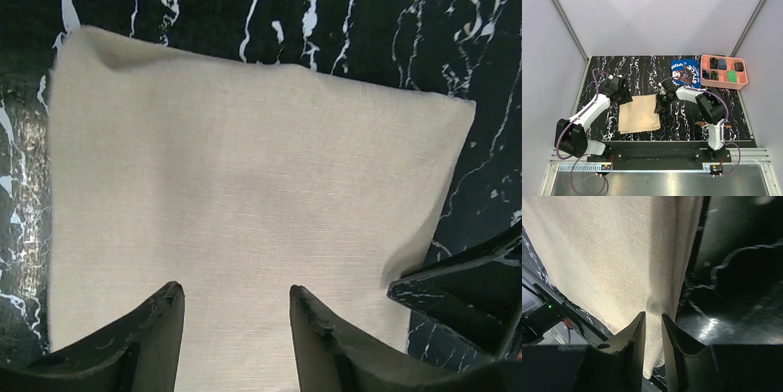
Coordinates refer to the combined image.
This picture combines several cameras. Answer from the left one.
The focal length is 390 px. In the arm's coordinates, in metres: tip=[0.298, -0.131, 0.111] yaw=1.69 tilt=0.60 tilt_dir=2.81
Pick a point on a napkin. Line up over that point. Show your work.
Napkin: at (252, 179)
Where the gripper would land: (194, 221)
Offset right in the image ≈ 0.038 m
Offset up in the image ≈ 0.025 m
Image right, in the arm's axes = (cos(yaw), sin(yaw)) = (cos(1.69), sin(1.69)) = (-0.119, 0.993)
Image up, in the arm's axes = (-sin(yaw), cos(yaw)) = (-0.993, -0.119)
Move = offset right · image right + offset up · image up = 0.038 · (-0.119, 0.993) + 0.025 · (-0.993, -0.119) = (-0.029, 0.035) m
Goal = tip + move = (0.298, -0.131) + (-0.029, 0.035) = (0.269, -0.096) m
Length of the move = √((-0.029)² + 0.035²) = 0.045 m
Lined up before the move (within 0.02 m)? 0.045 ≥ 0.02, so no
